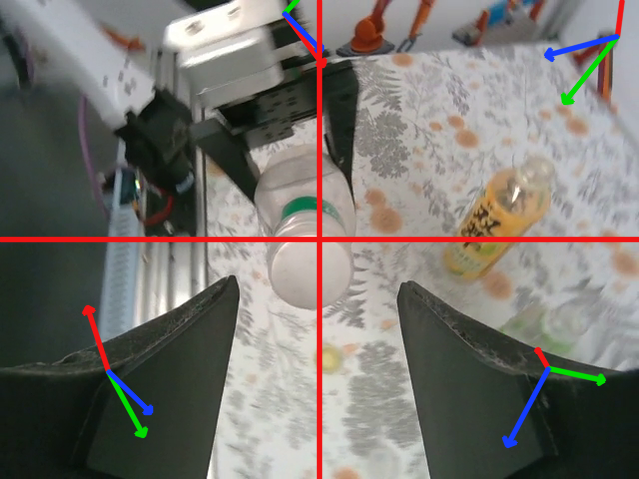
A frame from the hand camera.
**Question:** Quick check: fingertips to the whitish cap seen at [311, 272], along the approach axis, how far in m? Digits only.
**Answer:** 0.021

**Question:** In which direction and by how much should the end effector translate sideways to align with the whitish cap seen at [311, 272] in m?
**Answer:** 0.003 left

